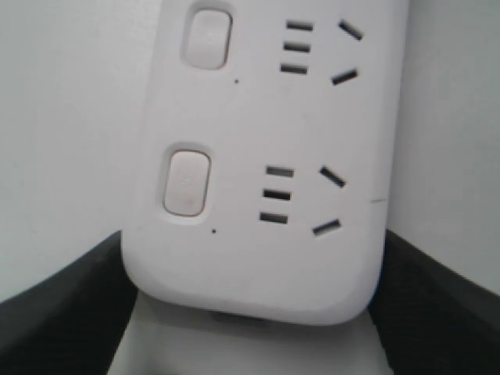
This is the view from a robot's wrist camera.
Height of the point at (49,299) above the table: 1.9 inches
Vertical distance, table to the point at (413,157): 0.0 inches
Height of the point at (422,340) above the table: 1.4 inches
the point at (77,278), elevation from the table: 1.6 inches
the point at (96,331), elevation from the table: 1.3 inches
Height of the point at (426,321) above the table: 1.5 inches
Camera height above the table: 5.1 inches
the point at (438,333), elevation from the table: 1.6 inches
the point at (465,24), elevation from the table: 0.0 inches
